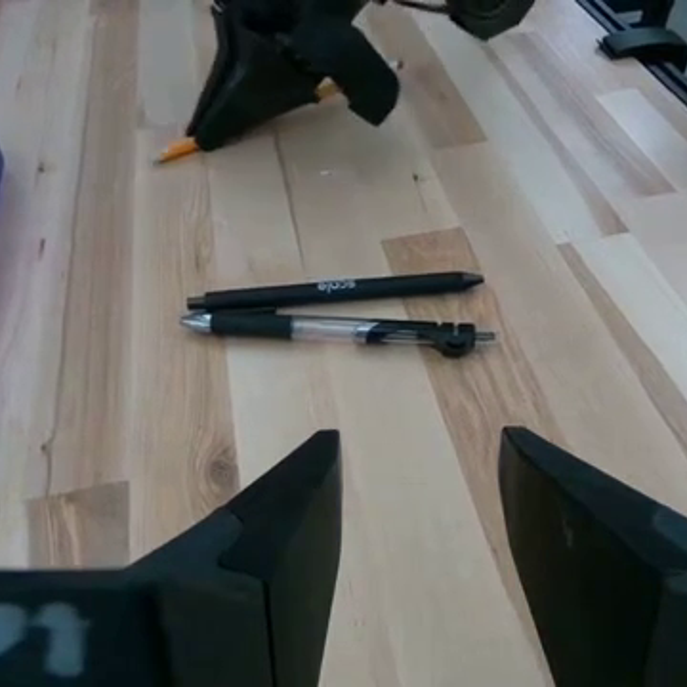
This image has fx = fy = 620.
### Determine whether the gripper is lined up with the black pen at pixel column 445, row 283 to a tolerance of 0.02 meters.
no

